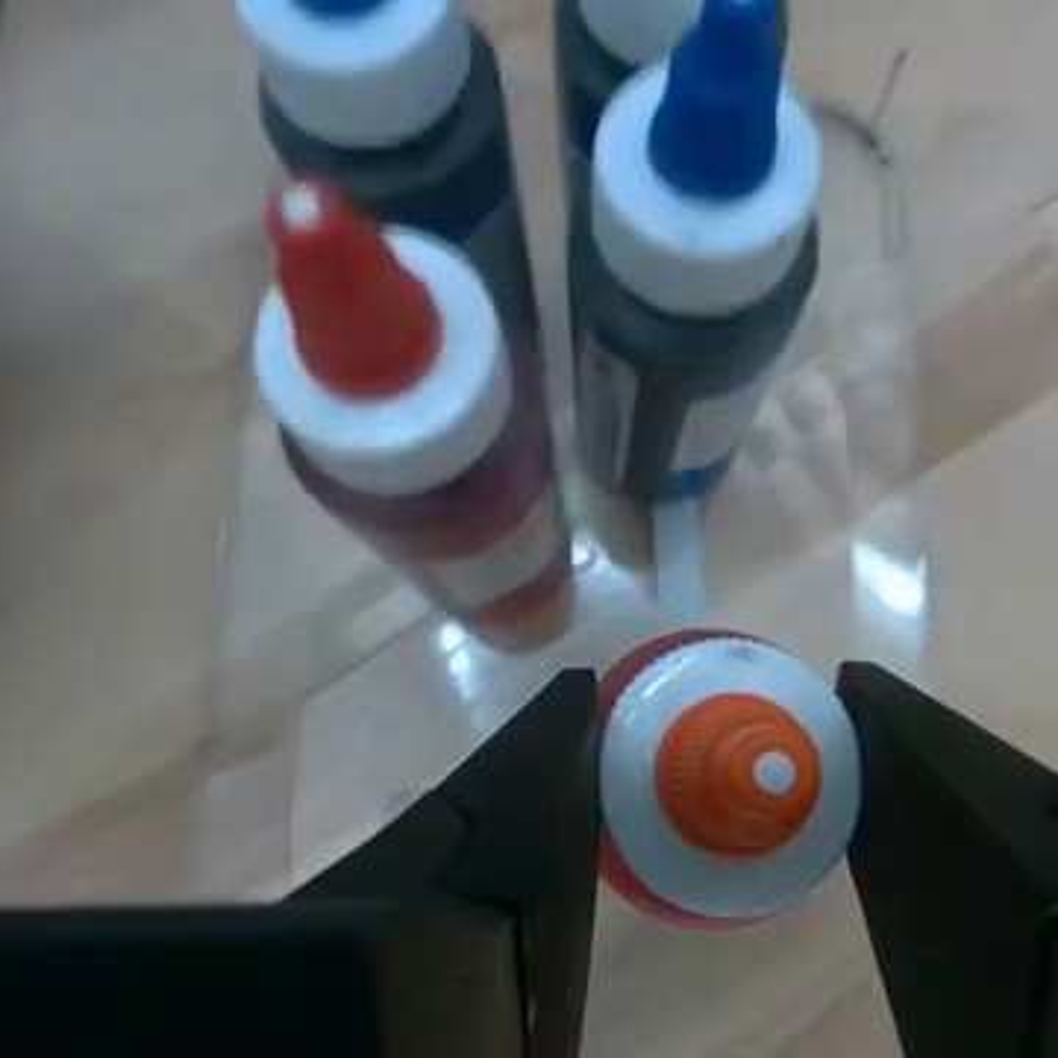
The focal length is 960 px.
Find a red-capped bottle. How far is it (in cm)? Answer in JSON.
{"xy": [415, 436], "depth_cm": 10.2}
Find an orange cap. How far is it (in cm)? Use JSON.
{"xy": [362, 310], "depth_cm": 9.0}
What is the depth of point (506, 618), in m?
0.177
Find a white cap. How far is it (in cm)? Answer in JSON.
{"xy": [362, 72], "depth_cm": 11.5}
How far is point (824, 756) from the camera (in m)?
0.091
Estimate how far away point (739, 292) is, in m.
0.118
